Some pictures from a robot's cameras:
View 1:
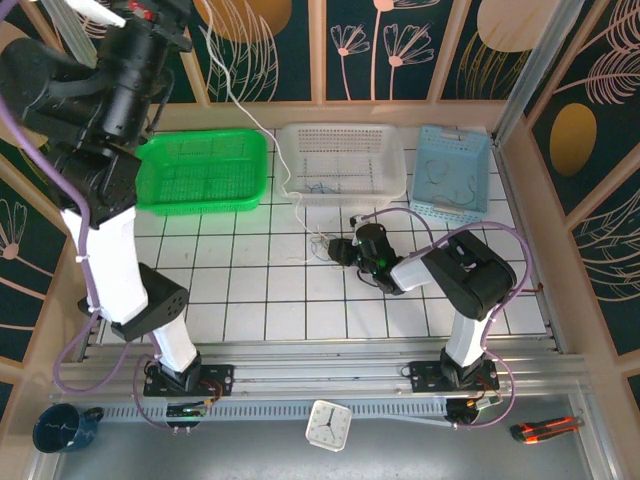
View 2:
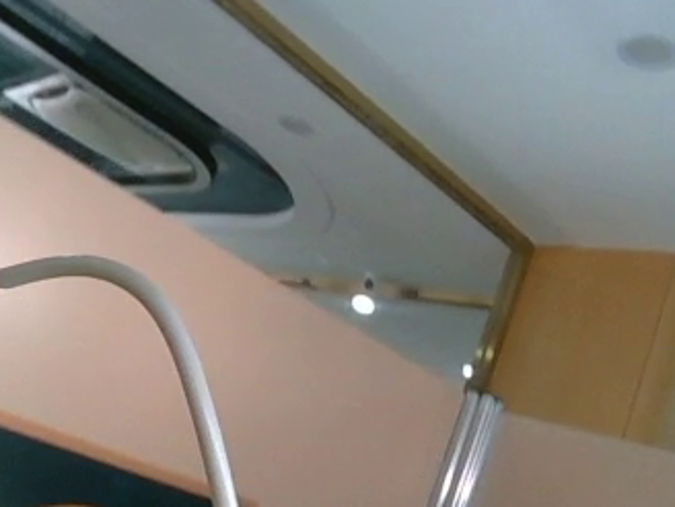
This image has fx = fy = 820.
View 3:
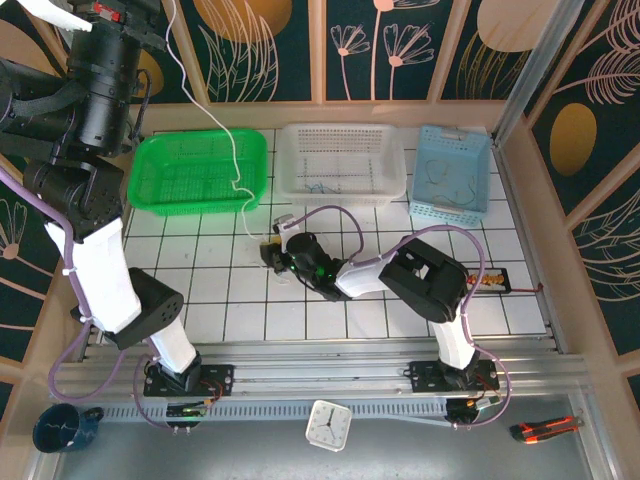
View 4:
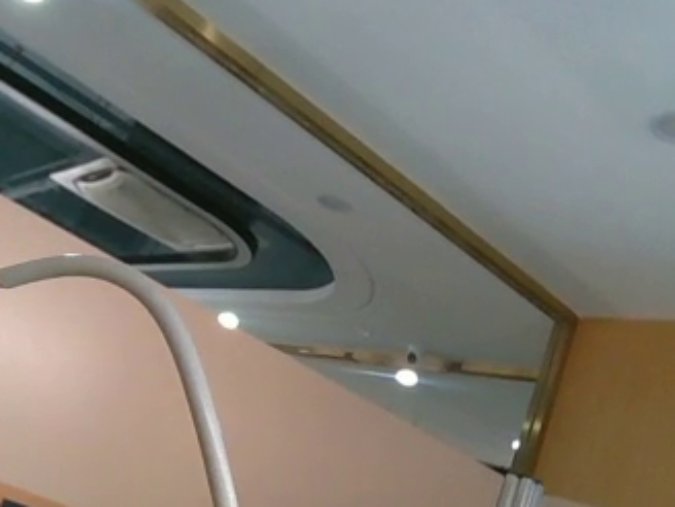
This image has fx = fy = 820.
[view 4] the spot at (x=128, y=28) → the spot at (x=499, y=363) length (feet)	9
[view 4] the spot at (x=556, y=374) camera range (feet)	12
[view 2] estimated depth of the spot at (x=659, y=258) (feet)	10
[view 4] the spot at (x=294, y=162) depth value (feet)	10
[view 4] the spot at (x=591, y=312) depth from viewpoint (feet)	11
